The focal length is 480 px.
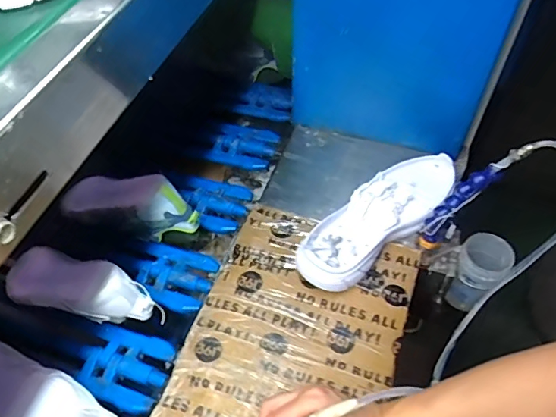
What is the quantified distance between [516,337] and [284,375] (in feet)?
3.423

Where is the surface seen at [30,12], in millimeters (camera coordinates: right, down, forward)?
(-197, -156, 374)

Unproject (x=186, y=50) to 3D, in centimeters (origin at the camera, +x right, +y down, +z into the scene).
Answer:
(-18.8, -32.4, 97.1)

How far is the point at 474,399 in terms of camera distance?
0.451 meters

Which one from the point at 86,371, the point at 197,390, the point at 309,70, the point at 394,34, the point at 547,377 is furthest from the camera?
the point at 309,70

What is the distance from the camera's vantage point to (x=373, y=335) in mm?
597

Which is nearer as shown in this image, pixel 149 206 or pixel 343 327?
pixel 343 327

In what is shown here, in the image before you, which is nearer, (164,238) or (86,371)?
(86,371)

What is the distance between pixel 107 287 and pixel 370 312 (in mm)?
332

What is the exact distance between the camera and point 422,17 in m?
0.652

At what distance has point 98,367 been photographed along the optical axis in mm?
619

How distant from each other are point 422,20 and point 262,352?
48.8 cm

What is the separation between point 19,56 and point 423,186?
1.860ft

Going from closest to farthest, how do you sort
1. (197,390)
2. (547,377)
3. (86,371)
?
(547,377), (197,390), (86,371)

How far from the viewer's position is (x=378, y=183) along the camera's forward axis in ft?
2.281

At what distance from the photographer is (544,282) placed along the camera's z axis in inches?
55.56

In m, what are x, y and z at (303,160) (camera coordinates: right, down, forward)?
(0.042, -0.081, 0.805)

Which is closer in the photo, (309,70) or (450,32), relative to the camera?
(450,32)

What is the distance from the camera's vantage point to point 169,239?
74.4cm

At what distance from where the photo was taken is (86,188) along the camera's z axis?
0.729m

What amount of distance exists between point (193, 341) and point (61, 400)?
0.524ft

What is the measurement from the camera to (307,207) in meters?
0.731

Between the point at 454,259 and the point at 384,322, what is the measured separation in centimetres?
19.0
